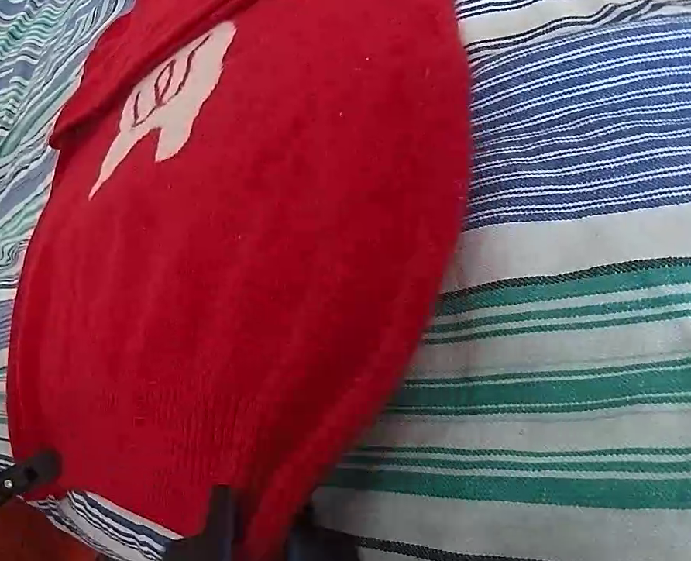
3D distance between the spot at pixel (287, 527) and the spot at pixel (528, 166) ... 11 cm.
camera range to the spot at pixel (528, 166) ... 12 cm.
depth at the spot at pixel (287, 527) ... 10 cm.
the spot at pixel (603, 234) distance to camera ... 10 cm.
